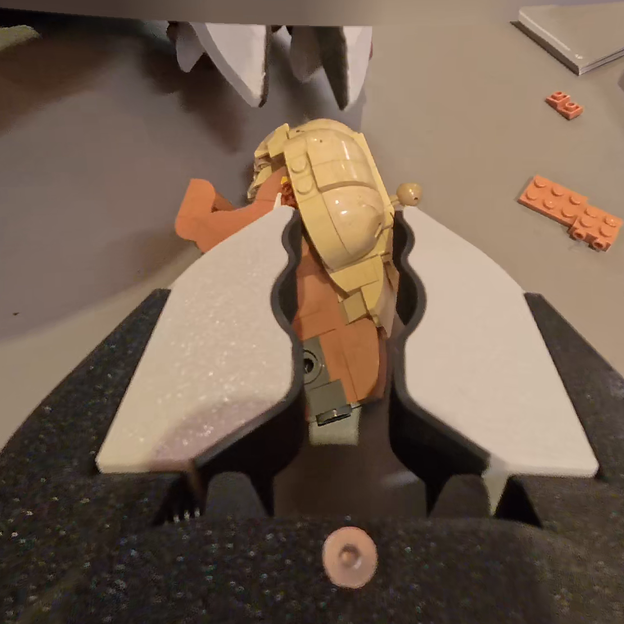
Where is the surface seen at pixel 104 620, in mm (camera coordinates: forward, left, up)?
(52, 20, -30)

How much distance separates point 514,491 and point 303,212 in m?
0.094

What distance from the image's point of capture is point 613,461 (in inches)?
2.53

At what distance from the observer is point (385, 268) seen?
15.0 centimetres

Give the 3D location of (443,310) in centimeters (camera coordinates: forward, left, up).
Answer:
(8.9, -2.6, 0.1)

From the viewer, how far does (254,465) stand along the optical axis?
76 mm

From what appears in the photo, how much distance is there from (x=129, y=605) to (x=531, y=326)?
0.073m

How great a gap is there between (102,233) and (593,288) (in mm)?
213

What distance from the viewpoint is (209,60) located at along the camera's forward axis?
0.252 m

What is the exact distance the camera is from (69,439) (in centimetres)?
7.1

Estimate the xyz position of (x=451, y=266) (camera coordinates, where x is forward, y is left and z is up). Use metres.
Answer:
(0.100, -0.032, 0.011)

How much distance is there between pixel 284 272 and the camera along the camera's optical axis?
0.099 metres

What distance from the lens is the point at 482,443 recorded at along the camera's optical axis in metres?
0.067

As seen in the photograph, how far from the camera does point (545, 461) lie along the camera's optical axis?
6.5 cm

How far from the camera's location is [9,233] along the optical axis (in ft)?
0.730
